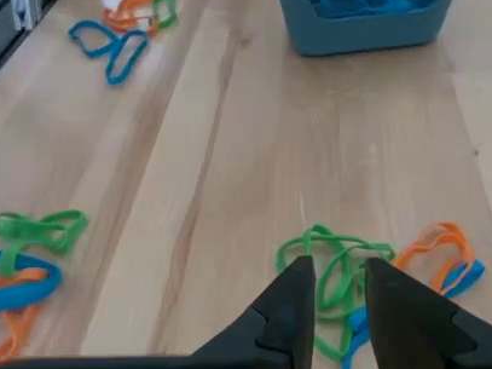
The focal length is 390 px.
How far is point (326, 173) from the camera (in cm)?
26.9
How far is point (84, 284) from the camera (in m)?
0.229
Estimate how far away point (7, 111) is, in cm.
33.2
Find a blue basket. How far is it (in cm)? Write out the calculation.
Location: (323, 35)
Endpoints: (285, 21), (441, 21)
Span in pixels = 441 - 285 = 156 px
Physical span ≈ 13.1 cm
Depth = focal length × physical span / span in pixels = 390 × 13.1 / 156 = 32.8 cm
